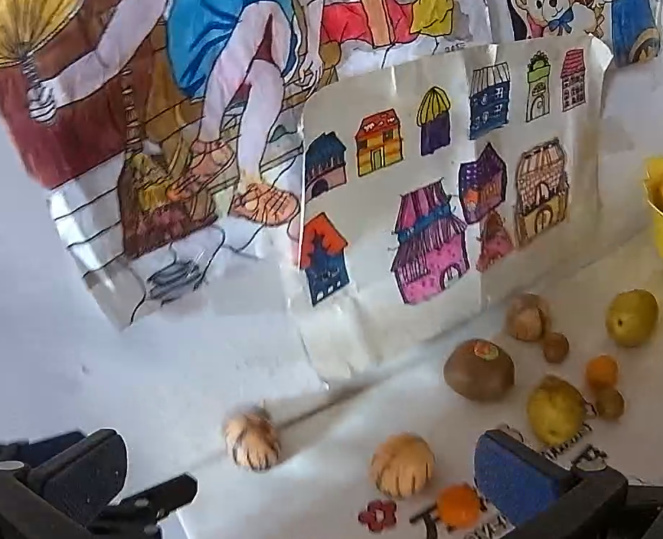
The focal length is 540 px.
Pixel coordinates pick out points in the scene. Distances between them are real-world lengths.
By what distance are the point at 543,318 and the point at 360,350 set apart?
190mm

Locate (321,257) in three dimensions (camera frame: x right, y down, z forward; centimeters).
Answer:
(-0.8, -1.0, 43.1)

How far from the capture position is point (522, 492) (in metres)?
0.099

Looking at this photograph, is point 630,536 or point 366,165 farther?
point 366,165

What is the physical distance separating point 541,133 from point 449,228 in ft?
0.439

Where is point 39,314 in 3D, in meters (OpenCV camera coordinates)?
(-0.211, 0.030, 0.350)

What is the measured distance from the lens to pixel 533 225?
51.5 centimetres

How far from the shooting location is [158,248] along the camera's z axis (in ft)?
1.218

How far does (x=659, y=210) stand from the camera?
20.39 inches

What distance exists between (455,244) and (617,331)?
7.26 inches

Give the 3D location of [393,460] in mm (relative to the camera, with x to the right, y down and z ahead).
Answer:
(48, 144, 391)

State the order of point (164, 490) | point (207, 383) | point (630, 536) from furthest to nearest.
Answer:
1. point (207, 383)
2. point (164, 490)
3. point (630, 536)

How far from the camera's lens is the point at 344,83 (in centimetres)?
35.7

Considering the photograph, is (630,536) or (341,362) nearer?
(630,536)

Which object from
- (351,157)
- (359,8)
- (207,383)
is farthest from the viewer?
(207,383)

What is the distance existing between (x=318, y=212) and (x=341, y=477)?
0.223 meters

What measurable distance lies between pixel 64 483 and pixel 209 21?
0.988 ft

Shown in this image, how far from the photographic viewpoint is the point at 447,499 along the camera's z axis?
0.379 meters

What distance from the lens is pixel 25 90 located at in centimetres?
27.7

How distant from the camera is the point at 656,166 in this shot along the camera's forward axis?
1.850ft

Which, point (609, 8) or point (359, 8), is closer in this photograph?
point (359, 8)

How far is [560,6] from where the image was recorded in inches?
16.77

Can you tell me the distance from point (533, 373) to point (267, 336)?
0.257m
